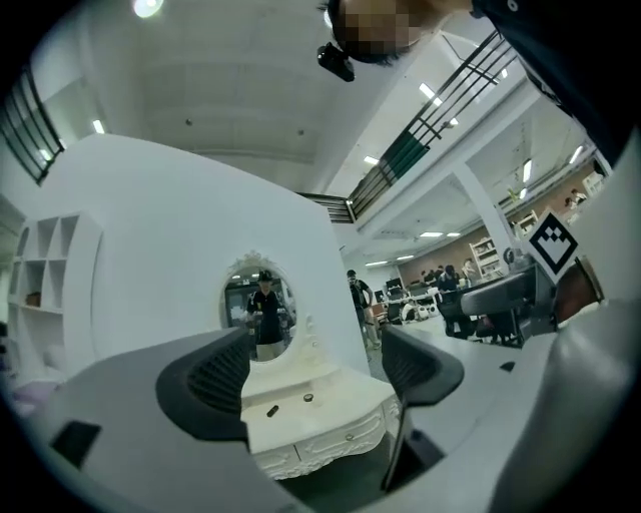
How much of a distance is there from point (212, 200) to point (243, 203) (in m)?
0.25

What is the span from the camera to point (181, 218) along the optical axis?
839 millimetres

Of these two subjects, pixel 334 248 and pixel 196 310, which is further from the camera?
pixel 334 248

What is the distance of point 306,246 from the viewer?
114.9 centimetres

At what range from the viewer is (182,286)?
71.6cm

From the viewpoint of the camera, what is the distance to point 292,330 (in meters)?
0.91

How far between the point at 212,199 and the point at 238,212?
0.820ft

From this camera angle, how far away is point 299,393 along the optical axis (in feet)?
2.13

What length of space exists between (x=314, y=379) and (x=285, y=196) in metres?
1.36

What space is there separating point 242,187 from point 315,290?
1023 millimetres

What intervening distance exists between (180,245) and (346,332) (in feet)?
4.22

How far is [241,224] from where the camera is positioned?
1001 millimetres

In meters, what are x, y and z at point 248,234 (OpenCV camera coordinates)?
(-0.495, -0.138, 0.992)

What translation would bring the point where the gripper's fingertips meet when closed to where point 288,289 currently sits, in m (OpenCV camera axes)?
(-0.213, 0.176, 0.868)

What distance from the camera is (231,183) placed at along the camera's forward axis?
3.606ft

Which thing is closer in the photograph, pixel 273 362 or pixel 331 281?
pixel 273 362

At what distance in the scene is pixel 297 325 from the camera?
2.900 feet

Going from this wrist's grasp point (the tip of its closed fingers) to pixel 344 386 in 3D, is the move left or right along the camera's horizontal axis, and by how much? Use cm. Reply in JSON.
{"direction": "right", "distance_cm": 13.0}

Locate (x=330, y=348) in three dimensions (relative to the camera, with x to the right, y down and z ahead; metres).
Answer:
(0.068, 0.625, 0.911)

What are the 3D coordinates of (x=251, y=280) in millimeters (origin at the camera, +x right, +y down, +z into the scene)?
(-445, 167, 932)

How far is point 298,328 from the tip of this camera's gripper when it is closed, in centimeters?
87.8

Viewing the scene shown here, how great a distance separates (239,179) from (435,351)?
1497 millimetres

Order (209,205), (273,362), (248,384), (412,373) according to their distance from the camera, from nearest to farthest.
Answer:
(412,373)
(248,384)
(273,362)
(209,205)

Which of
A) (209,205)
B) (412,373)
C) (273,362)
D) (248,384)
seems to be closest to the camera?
(412,373)

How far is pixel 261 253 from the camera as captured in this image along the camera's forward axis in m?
0.95

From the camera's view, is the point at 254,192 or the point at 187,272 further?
the point at 254,192

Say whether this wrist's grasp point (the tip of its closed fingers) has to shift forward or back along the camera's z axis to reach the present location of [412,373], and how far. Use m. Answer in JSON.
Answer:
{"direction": "back", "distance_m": 0.055}
